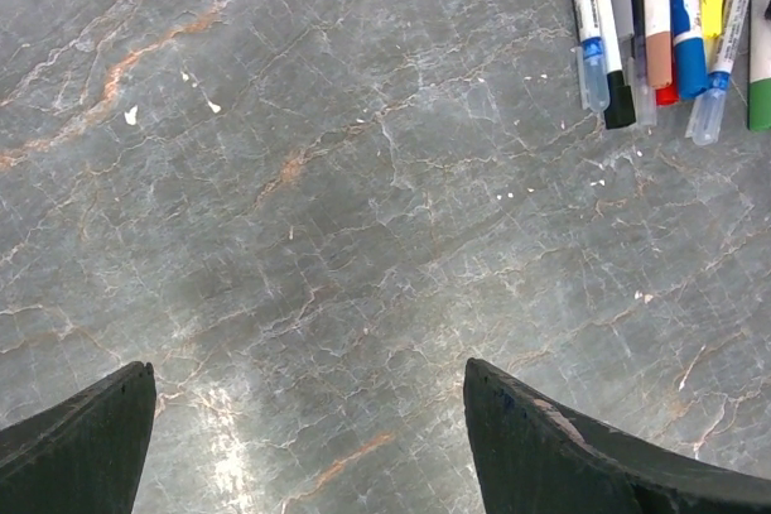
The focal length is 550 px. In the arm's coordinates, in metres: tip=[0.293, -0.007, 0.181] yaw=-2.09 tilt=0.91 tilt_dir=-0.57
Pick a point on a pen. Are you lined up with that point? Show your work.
Pen: pixel (704, 123)
Where the gripper would land, going straight down: (290, 341)
Error right in the image: about 0.250 m
Error up in the image: about 0.128 m
Image right, in the arm's axes = (cos(yaw), sin(yaw)) = (cos(-2.09), sin(-2.09)) = (-0.496, -0.868)
Image up, in the arm's axes = (-sin(yaw), cos(yaw)) = (0.868, -0.496)
Move = error right * image right + error up * image up = 0.250 * (-0.496, -0.868) + 0.128 * (0.868, -0.496) = (-0.013, -0.280) m
New position = tip + move = (0.293, -0.007) + (-0.013, -0.280) = (0.280, -0.287) m
Distance to move = sqrt((-0.013)^2 + (-0.280)^2) = 0.280 m
Lined up (within 0.02 m)? 0.280 >= 0.02, so no
